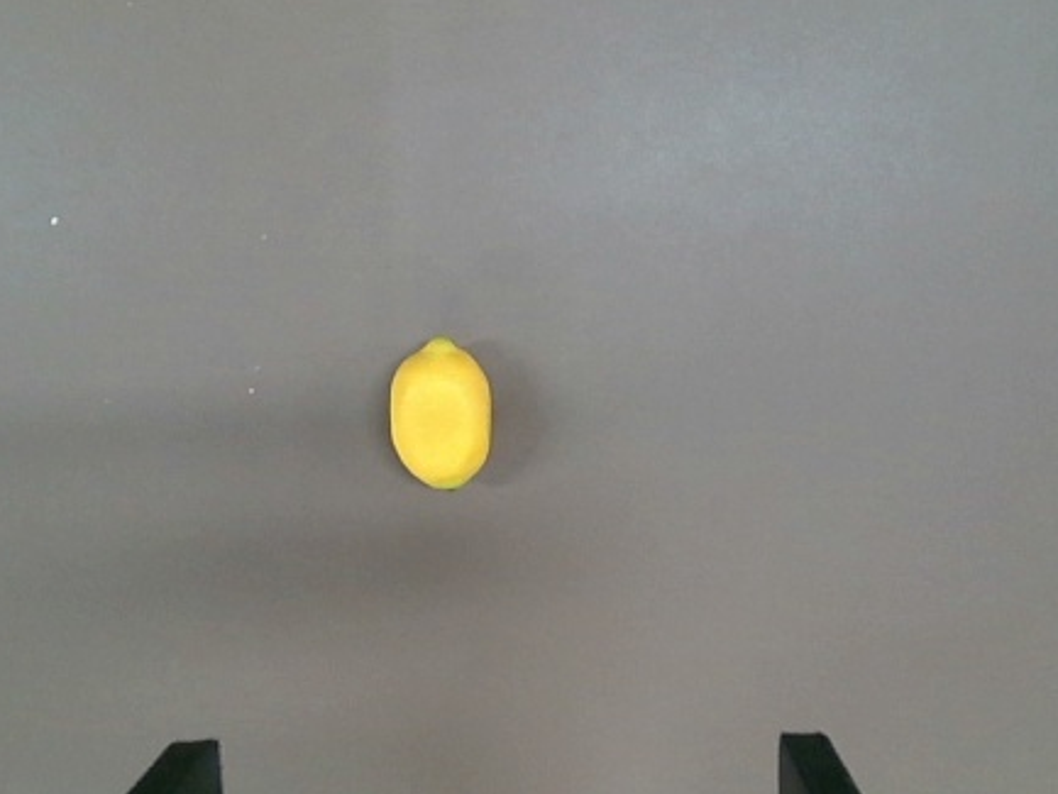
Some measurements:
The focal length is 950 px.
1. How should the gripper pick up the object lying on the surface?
Gently, by its two long sides
2. Would the lemon seen at <441, 411> go between two walls 10cm apart? (Y/N)
Y
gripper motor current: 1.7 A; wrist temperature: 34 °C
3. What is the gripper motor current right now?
1.7 A
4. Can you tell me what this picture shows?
A yellow lemon, possibly a toy one, lies on a plain grey surface, with two dark gripper tips at the bottom edge of the view.
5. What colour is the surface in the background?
The surface is grey.
6. Check the length of the lemon seen at <441, 411>. Use a full sentence.
The longest side of the lemon seen at <441, 411> is approximately 9.0cm.
